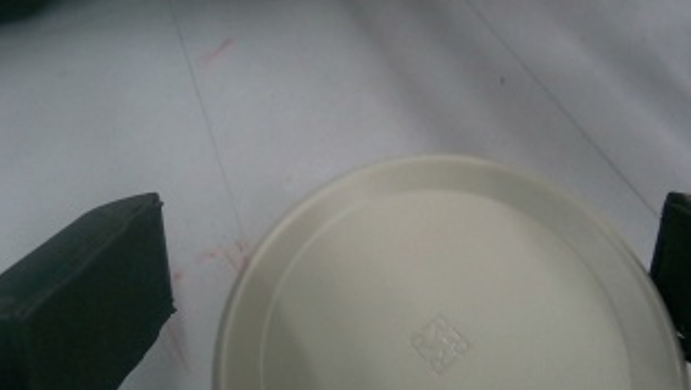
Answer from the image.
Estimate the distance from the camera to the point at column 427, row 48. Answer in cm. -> 14.8 cm
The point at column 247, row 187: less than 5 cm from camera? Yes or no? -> No
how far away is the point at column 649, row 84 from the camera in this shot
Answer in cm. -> 13.1 cm
